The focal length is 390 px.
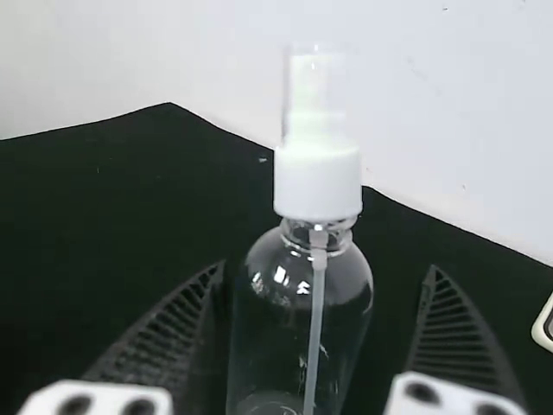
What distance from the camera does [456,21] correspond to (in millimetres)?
296

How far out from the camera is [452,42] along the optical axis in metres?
0.30

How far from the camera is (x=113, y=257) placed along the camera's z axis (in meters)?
0.26

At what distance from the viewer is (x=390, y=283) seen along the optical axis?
10.63 inches

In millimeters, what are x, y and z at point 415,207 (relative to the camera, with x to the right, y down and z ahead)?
(137, 4, 375)

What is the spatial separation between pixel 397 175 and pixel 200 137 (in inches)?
8.09

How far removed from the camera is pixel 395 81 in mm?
343

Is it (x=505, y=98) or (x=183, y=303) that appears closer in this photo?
(x=183, y=303)

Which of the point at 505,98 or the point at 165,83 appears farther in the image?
the point at 165,83

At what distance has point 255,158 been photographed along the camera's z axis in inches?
15.31

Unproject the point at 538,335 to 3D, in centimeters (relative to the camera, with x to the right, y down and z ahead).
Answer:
(15.7, 7.8, 23.1)

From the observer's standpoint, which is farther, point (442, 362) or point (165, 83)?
point (165, 83)

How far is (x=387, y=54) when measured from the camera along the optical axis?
337mm

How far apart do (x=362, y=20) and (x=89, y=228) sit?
0.905 ft

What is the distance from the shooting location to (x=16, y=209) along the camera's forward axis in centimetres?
28.4

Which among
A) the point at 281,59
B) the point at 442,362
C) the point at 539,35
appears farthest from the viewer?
the point at 281,59

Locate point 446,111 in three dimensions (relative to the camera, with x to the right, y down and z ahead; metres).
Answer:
(0.146, -0.077, 0.329)

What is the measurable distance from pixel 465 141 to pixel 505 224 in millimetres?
77

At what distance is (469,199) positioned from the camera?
1.124 ft

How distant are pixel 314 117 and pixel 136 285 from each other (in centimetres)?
18.8

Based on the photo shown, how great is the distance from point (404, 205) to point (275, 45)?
200mm

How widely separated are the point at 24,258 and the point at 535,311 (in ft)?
1.08

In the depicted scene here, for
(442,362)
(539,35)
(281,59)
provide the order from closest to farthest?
(442,362), (539,35), (281,59)
